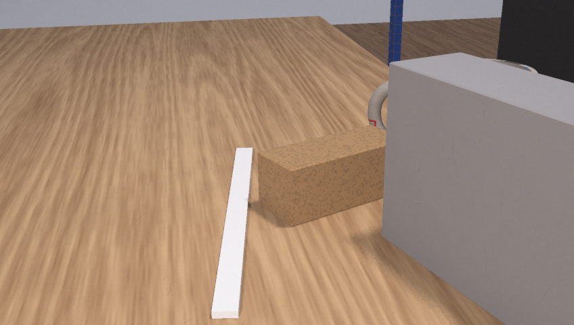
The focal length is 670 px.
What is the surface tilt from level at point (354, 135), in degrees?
0

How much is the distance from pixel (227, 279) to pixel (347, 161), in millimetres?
121

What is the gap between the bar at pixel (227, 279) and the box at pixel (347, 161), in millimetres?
7

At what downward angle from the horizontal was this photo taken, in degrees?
22

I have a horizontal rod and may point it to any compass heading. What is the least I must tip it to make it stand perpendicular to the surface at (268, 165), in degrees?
0

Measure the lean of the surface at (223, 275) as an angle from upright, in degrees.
90

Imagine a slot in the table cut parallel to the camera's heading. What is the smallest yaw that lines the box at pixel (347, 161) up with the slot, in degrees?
57

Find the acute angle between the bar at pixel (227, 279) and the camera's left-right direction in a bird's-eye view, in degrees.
89

